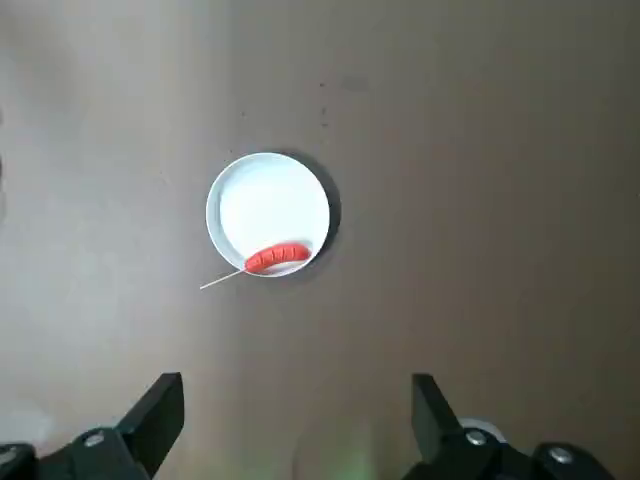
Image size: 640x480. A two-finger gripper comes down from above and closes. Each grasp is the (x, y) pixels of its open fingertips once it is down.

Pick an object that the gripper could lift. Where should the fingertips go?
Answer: [[279, 235], [299, 274]]

